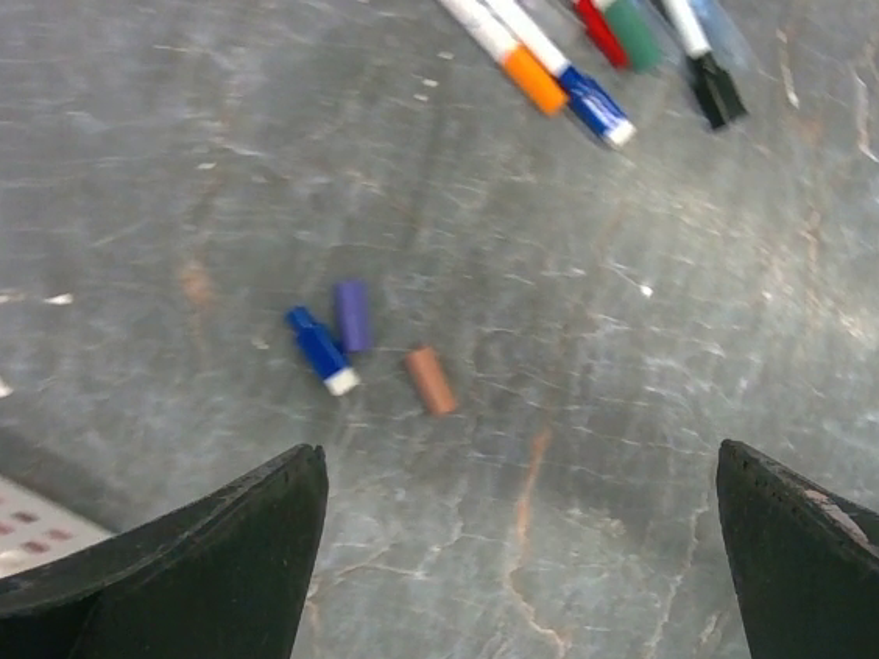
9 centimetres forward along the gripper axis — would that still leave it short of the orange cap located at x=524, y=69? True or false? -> True.
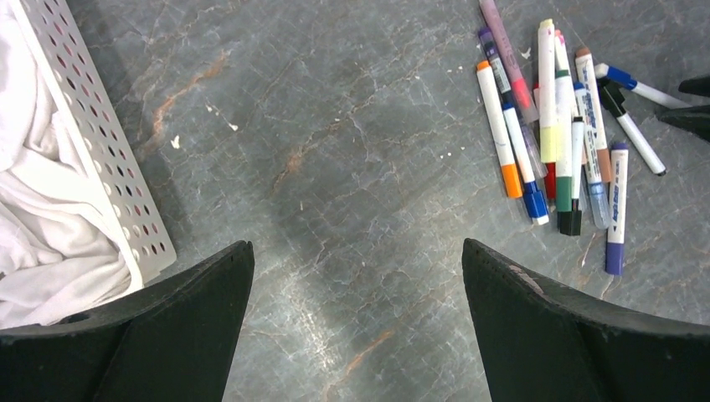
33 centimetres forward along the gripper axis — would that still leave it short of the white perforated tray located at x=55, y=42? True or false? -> False.
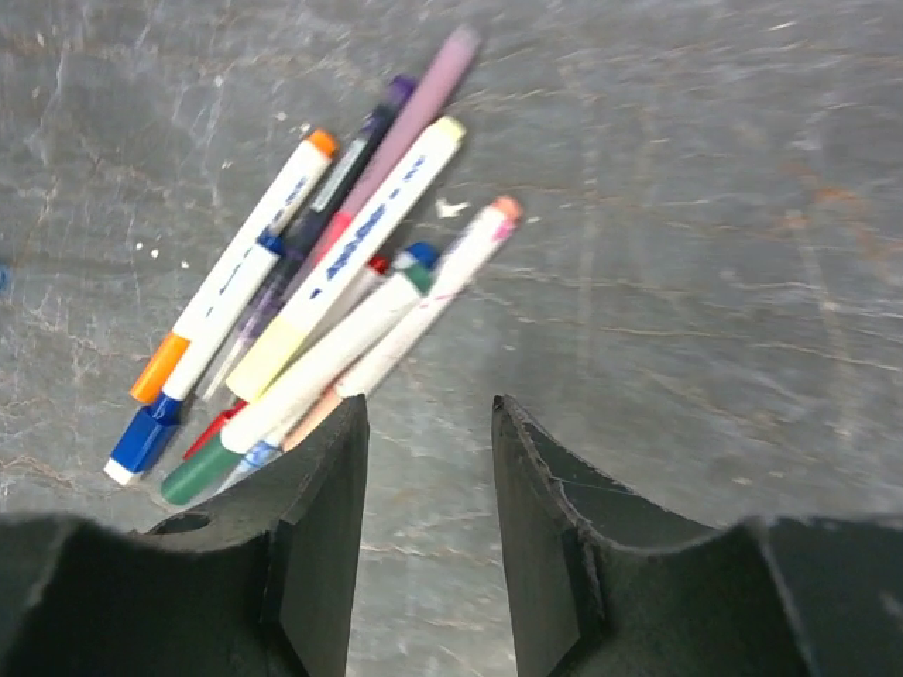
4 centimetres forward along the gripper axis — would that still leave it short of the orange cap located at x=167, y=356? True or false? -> True.
